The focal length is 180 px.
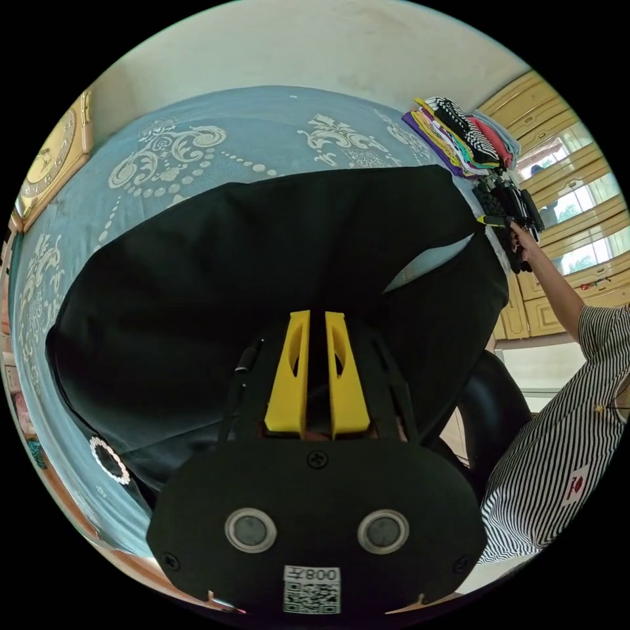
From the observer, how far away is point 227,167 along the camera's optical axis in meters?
0.217

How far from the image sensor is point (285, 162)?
0.820 ft

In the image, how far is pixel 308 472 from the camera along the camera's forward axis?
44mm

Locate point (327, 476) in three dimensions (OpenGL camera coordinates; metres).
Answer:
(0.003, -0.046, -0.043)

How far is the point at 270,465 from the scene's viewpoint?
0.148 ft

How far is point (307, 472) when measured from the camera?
4.4 cm

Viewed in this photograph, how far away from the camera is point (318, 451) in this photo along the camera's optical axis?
5.0 cm

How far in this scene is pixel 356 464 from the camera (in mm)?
45

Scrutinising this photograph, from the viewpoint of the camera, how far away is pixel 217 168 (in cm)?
21.1

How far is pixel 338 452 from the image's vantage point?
49mm
